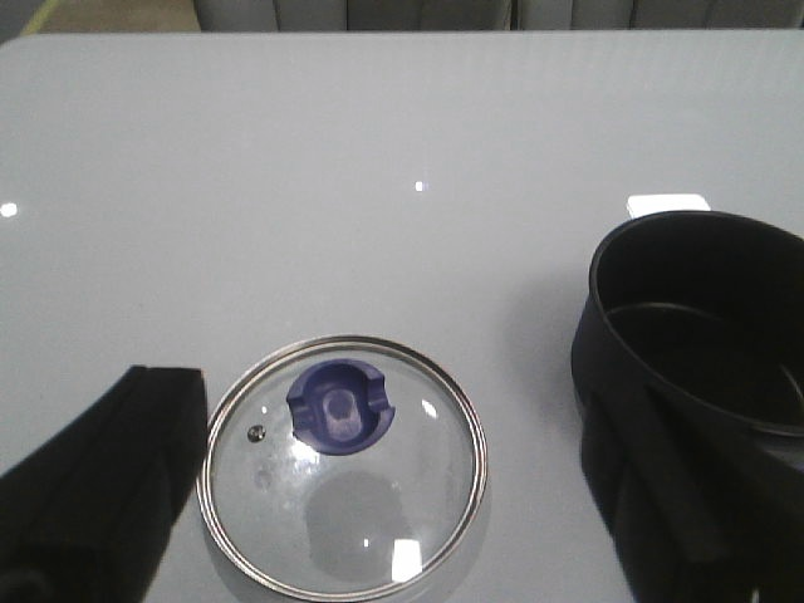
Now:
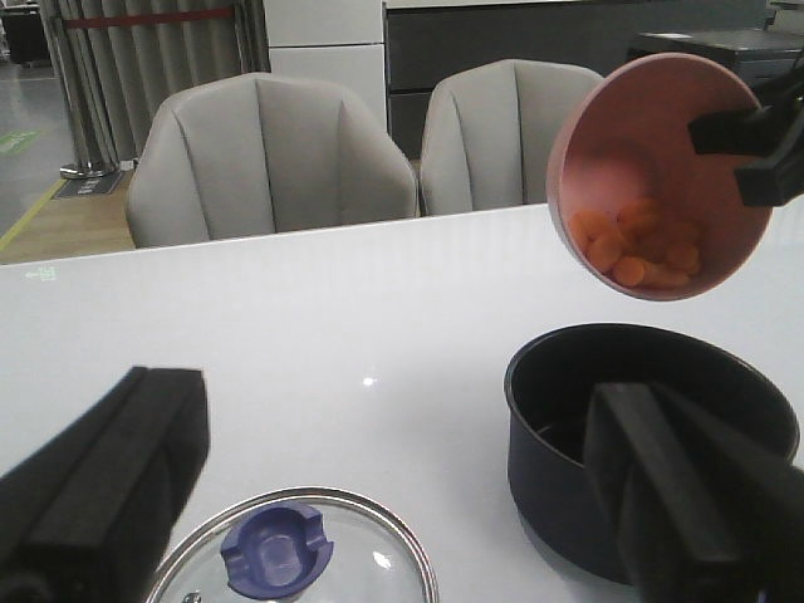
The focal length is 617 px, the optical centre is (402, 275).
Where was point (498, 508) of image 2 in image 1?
[556, 383]
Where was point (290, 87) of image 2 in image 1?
out of view
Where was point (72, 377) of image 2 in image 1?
[139, 182]
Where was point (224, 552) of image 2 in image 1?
[289, 400]
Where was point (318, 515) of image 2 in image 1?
[381, 377]
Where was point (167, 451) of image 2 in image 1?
on the gripper
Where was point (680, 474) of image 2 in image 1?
on the gripper
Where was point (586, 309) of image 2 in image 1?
[684, 174]
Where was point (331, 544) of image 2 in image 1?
[392, 410]
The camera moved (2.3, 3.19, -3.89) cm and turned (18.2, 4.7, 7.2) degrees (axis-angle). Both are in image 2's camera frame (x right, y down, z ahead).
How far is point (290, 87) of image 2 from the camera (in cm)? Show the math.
Match in image 1: out of view, so can't triangulate
Depth by eye ≈ 111.6 cm
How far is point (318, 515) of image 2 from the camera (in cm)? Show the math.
Match in image 1: (381, 377)
Lens distortion: small
With the camera's turn undone = (381, 377) rotated by (-18.2, -4.7, -7.2) degrees = (352, 604)
Parallax in y = 604 - 515 = 89 px
Pixels from centre = 604 - 275 = 329 px
Depth = (focal length · move down - pixels from centre · move ahead) / parallax = (617 · 3.19 - 329 · (-3.89)) / 89 = (1968.23 - (-1279.81)) / 89 = 3248.04 / 89 = 36.5 cm
